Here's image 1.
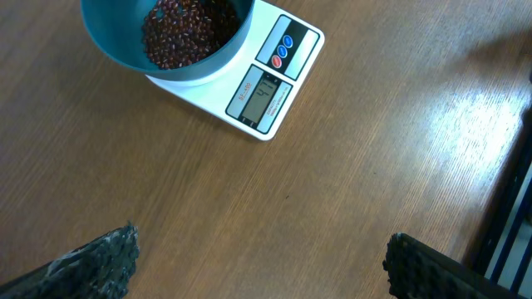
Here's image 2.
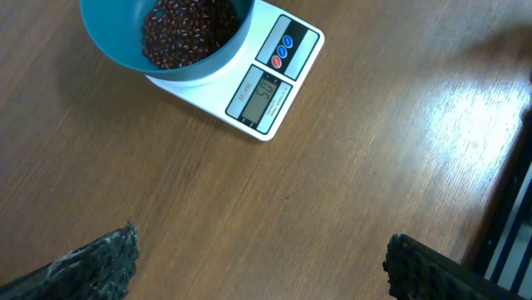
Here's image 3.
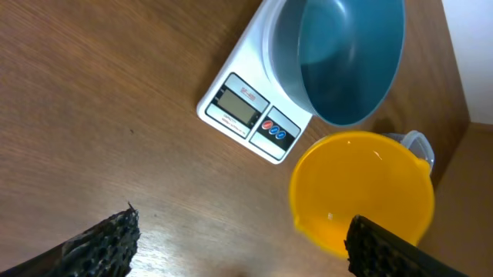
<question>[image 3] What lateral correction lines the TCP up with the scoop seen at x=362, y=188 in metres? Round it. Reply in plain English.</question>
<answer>Close to 0.06 meters to the right.</answer>
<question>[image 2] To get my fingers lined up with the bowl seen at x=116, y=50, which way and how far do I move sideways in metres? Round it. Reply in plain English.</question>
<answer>That's 0.15 meters to the left.</answer>
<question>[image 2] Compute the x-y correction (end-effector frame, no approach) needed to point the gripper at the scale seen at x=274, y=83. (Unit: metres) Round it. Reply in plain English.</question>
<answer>You'd go 0.01 meters to the right and 0.00 meters up.</answer>
